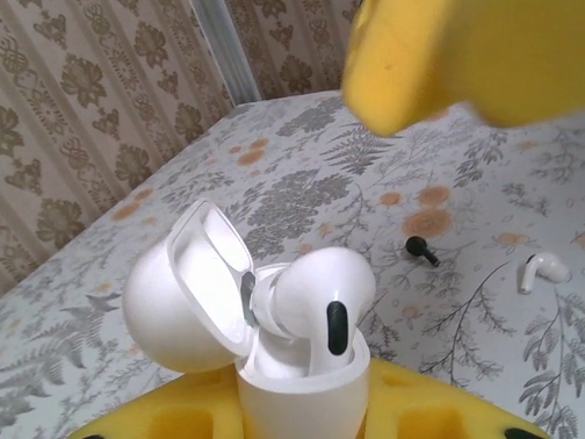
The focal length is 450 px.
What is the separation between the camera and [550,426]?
21.2cm

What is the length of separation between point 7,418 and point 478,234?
38.5 cm

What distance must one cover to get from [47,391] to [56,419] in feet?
0.12

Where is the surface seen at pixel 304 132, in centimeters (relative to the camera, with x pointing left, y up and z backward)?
(-1.7, 11.9, -62.2)

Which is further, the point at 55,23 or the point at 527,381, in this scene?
the point at 55,23

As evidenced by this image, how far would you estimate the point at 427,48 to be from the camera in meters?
0.09

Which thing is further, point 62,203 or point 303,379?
point 62,203

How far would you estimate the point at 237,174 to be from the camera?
0.58 metres

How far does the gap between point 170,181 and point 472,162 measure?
15.94 inches

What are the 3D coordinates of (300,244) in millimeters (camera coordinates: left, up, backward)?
(-7, -22, -406)

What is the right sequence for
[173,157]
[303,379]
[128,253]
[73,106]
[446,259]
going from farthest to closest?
1. [173,157]
2. [73,106]
3. [128,253]
4. [446,259]
5. [303,379]

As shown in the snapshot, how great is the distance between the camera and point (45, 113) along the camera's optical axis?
22.52 inches

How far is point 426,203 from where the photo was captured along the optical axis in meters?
0.39

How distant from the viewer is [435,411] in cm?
7.1

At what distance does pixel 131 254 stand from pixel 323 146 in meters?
0.26

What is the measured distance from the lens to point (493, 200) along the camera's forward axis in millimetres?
366

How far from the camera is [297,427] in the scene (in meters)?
0.07
